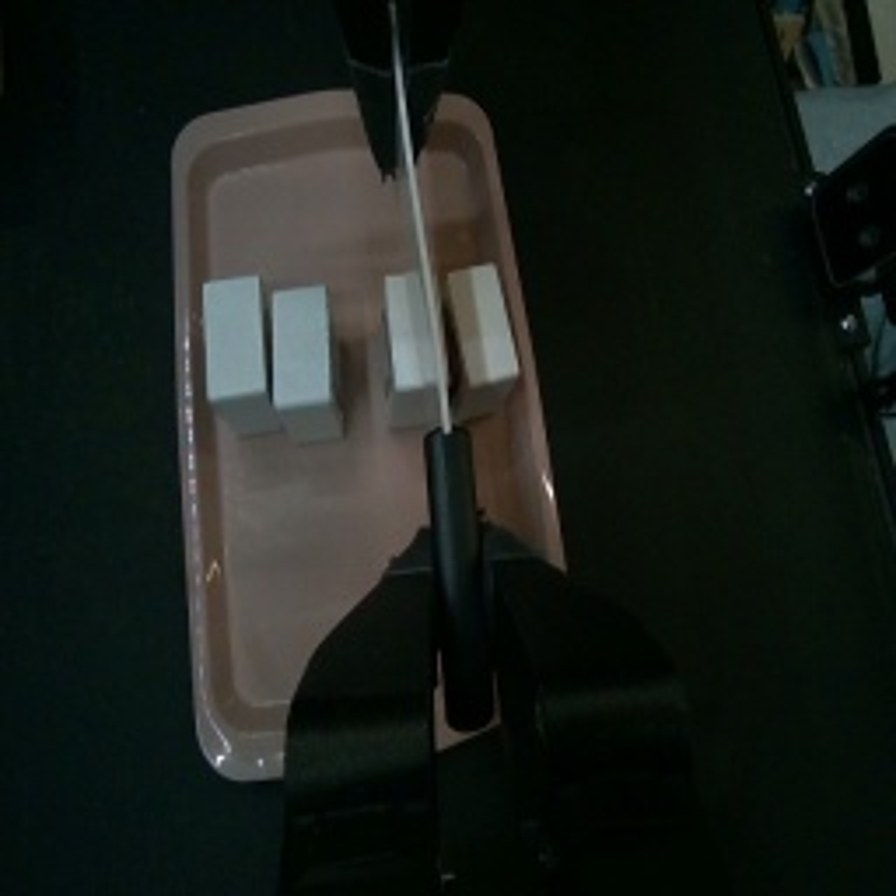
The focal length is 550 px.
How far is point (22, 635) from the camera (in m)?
0.199
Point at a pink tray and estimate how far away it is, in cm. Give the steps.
Location: (281, 537)
Edges: (179, 442), (385, 430)
Apparent size = √((385 - 179)² + (442 - 430)²) = 206 px
True size ≈ 8.1 cm
Depth = focal length · true size / apparent size = 550 · 8.1 / 206 = 21.6 cm
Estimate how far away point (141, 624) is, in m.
0.204
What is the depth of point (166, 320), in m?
0.228
